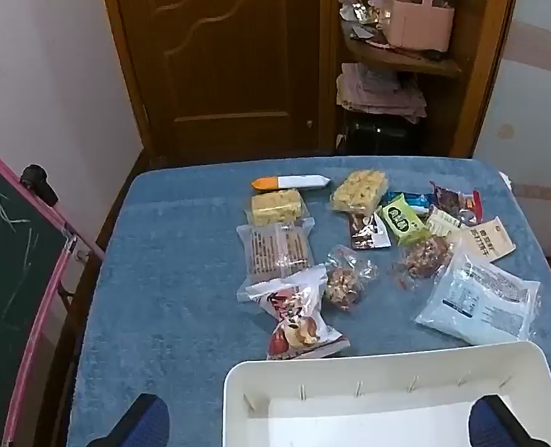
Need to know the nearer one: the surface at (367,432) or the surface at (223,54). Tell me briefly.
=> Looks like the surface at (367,432).
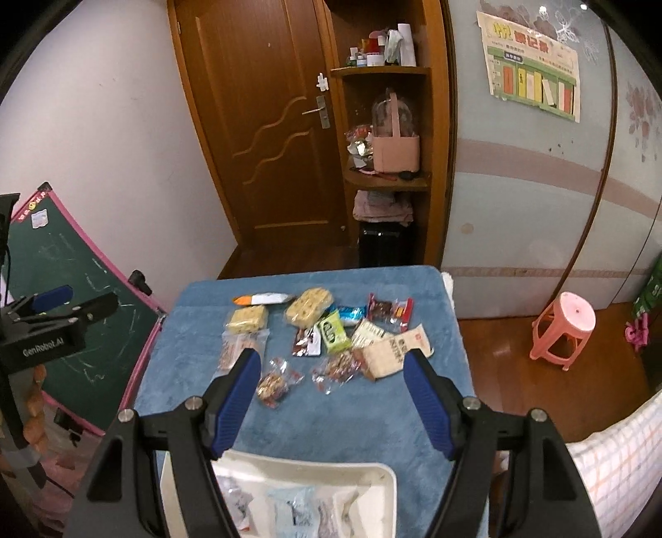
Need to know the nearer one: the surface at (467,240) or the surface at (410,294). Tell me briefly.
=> Looks like the surface at (410,294).
